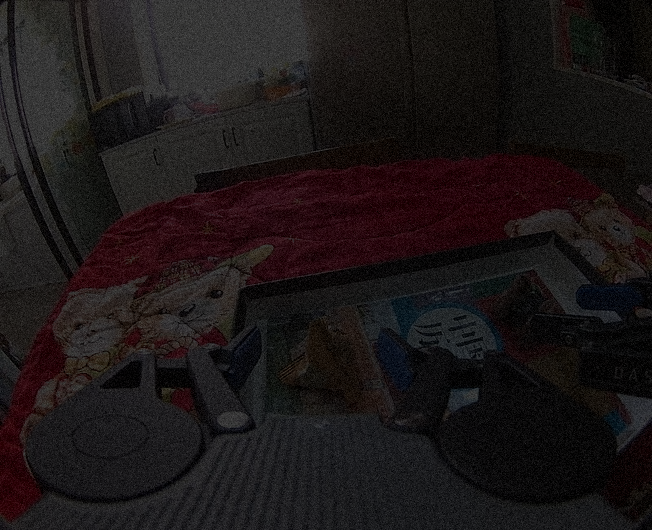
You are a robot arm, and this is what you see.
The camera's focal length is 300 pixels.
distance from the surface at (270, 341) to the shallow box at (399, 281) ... 11.8 centimetres
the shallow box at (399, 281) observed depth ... 25.2 centimetres
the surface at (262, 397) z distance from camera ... 19.3 centimetres
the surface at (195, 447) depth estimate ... 4.9 centimetres
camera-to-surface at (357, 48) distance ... 102.5 centimetres
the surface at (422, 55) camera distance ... 104.4 centimetres
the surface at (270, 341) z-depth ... 23.2 centimetres
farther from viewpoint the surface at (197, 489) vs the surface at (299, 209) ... the surface at (299, 209)
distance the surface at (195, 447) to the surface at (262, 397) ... 15.6 centimetres
